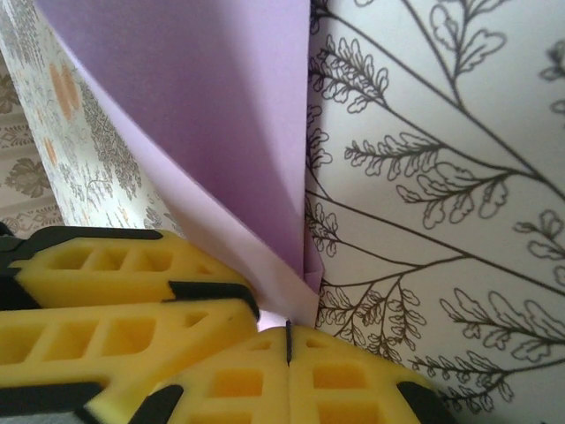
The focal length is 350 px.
(1) Compare the spot at (161, 283) with the spot at (92, 118): which one is closer to the camera?
Solution: It looks like the spot at (161, 283) is nearer.
(2) Give me the depth of the spot at (169, 150). No need to be exact.
Solution: Close to 8 centimetres.
(3) how far is it the spot at (111, 318) to the spot at (369, 252)
No need to be exact.
Solution: About 6 centimetres.
(4) What's the depth of the spot at (111, 318) in this frame? No need to be exact.
Solution: 8 centimetres.
(5) Estimate the camera's range to the spot at (116, 77). No need to be exact.
Solution: It's roughly 7 centimetres from the lens.
(6) Can you tell me whether the spot at (140, 236) or the spot at (369, 252) is closer to the camera?
Solution: That would be the spot at (369, 252).
